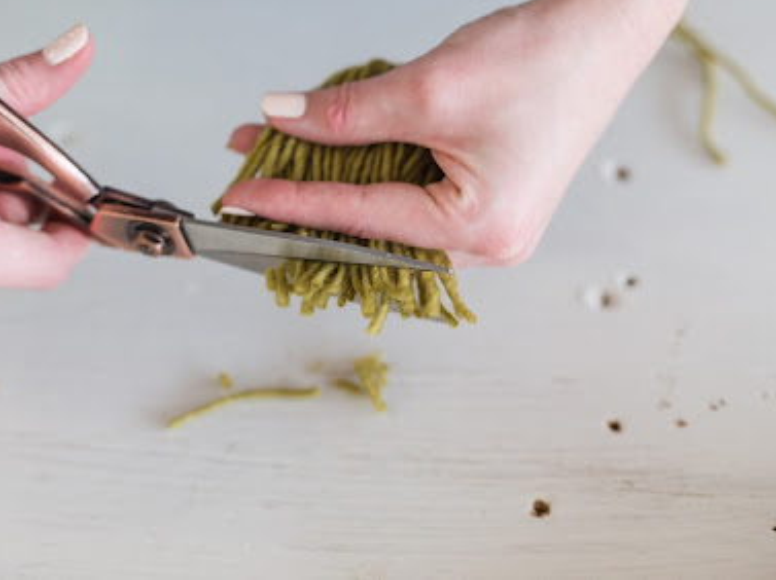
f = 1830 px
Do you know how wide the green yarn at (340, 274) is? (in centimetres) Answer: about 6.6 centimetres
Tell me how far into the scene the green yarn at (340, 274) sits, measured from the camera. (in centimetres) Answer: about 60.8 centimetres
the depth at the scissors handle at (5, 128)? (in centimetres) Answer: about 60.9 centimetres
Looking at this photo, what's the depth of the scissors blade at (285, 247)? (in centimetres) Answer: about 60.8 centimetres
